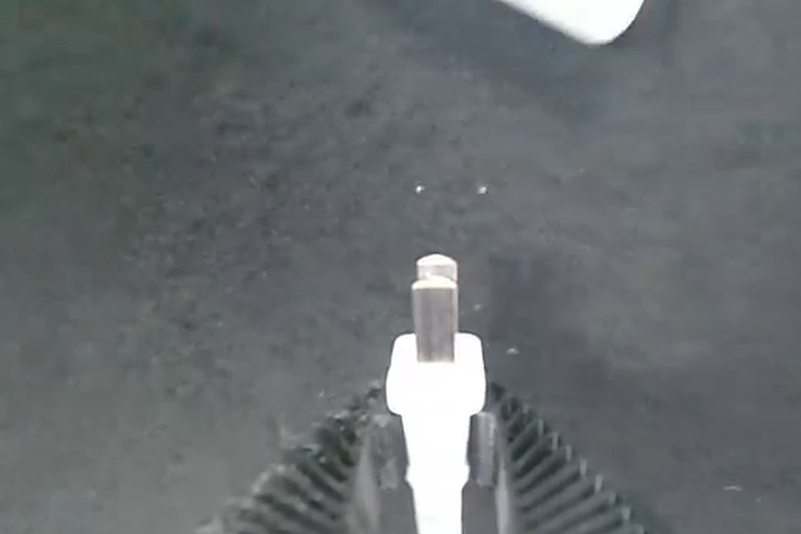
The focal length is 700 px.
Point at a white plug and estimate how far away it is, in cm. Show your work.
Position in the image: (435, 383)
Opposite edges: (396, 413), (475, 413)
Size in pixels = 475 - 396 = 79 px
Physical size ~ 1.3 cm
Distance = focal length * physical size / size in pixels = 700 * 1.3 / 79 = 11.5 cm
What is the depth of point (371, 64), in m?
0.126
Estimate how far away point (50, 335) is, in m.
0.138
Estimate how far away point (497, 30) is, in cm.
12.5
